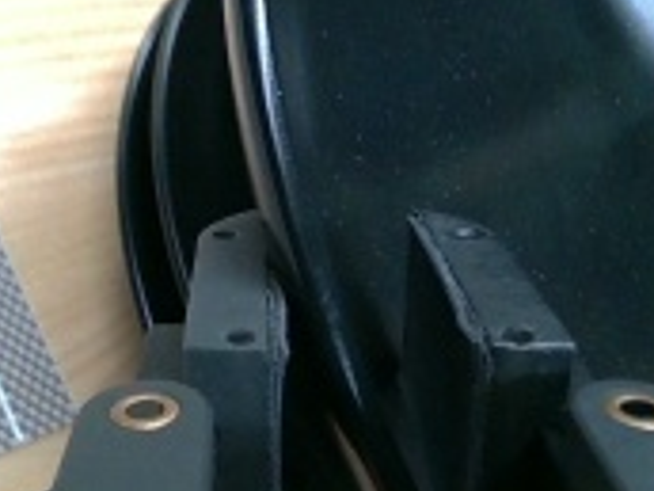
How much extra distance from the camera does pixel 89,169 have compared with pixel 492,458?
4.2 inches.
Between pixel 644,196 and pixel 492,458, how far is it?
6.6 inches.
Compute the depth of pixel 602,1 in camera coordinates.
9.4 inches.
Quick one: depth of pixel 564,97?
8.5 inches.
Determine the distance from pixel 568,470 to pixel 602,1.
7.9 inches.
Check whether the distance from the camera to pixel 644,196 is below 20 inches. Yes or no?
Yes.
